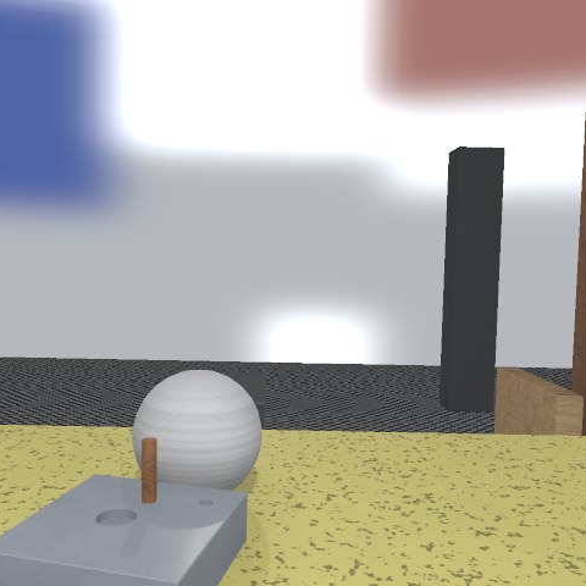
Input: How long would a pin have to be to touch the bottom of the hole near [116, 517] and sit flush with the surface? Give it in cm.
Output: 0.4
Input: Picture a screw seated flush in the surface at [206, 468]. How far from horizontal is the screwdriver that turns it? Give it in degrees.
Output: 12
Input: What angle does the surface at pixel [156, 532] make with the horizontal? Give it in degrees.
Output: 0
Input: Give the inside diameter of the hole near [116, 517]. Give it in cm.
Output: 1.6
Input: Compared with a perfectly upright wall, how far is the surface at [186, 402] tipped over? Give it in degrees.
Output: 42
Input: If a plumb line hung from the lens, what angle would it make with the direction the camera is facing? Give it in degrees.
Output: 87
